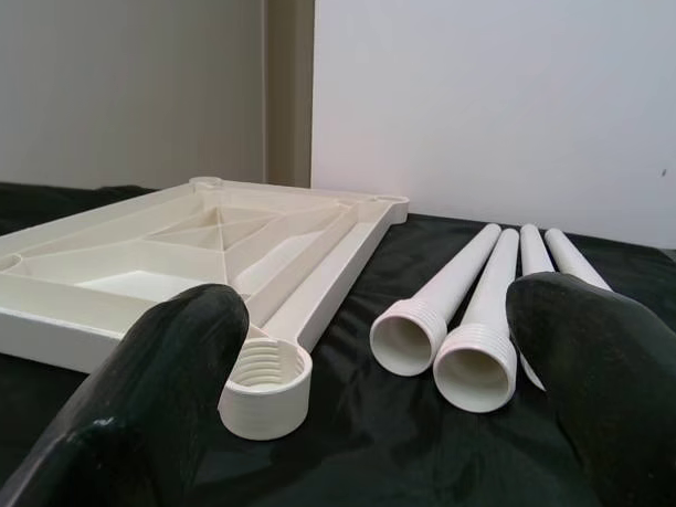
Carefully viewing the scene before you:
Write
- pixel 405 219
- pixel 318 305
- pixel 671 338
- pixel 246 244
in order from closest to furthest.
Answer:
pixel 671 338, pixel 318 305, pixel 246 244, pixel 405 219

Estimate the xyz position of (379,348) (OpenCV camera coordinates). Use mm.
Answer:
(26, 59, 277)

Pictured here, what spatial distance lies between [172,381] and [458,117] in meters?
0.61

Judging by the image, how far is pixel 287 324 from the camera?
290 mm

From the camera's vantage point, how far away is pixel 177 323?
0.07 m

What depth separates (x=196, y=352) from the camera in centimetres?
7.3

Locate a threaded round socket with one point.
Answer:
[266, 384]

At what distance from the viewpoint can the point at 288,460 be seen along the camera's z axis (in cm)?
21.3

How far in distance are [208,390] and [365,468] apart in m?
0.16

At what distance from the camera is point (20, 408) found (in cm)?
23.1

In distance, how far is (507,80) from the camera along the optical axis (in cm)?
57.9

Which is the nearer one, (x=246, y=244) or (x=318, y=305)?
(x=318, y=305)

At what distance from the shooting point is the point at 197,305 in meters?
0.08

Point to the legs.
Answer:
(473,324)

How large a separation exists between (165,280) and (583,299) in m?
0.37

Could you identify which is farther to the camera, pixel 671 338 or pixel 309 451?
pixel 309 451

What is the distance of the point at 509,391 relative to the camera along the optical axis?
23.4 cm

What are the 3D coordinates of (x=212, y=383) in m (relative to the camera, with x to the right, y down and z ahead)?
(-0.022, 0.023, 0.080)

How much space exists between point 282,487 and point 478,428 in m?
0.11
